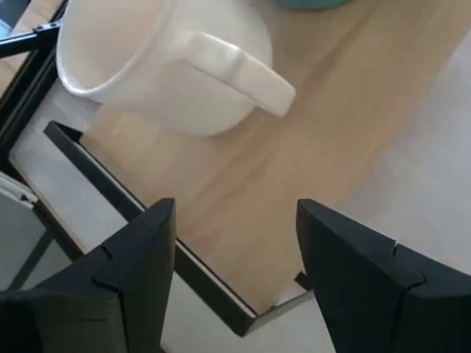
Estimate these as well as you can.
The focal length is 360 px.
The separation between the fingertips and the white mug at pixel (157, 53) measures 0.078 meters.
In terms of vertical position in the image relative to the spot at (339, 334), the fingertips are further up.
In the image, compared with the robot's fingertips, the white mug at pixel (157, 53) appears higher.
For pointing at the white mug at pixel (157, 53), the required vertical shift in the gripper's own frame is up.
